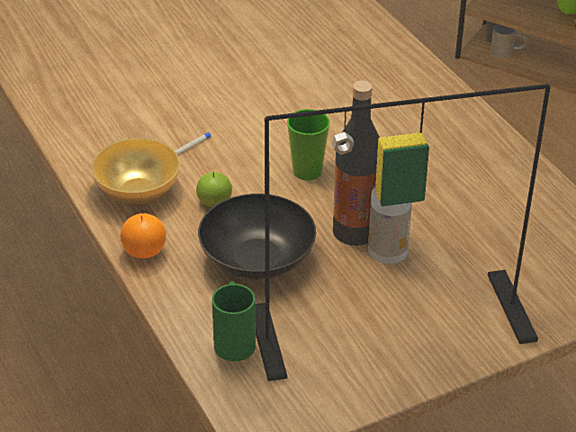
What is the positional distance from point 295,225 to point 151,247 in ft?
0.813

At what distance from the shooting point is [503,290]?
7.028ft

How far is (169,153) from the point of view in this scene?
234.8cm

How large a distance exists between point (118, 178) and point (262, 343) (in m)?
0.484

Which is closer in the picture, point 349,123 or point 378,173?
point 378,173

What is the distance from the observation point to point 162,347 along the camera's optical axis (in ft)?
6.759

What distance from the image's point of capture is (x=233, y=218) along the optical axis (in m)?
2.252

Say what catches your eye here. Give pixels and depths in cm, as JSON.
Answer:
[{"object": "bowl", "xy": [136, 170], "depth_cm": 237.4}, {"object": "cup", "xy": [308, 144], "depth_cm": 230.8}]

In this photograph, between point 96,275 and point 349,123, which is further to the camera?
point 96,275

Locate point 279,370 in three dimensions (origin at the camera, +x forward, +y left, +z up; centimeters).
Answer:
(200.5, 1.3, -23.4)

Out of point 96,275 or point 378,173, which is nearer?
point 378,173

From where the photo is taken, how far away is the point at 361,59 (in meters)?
2.665

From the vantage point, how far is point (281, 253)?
2.217 meters

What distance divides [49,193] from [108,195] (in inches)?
45.86

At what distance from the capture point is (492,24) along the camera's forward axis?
3907mm

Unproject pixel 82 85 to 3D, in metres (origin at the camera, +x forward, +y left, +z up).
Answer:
(2.589, 0.402, 0.254)

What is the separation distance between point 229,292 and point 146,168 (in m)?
0.436

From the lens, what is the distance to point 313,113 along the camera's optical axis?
1.789m
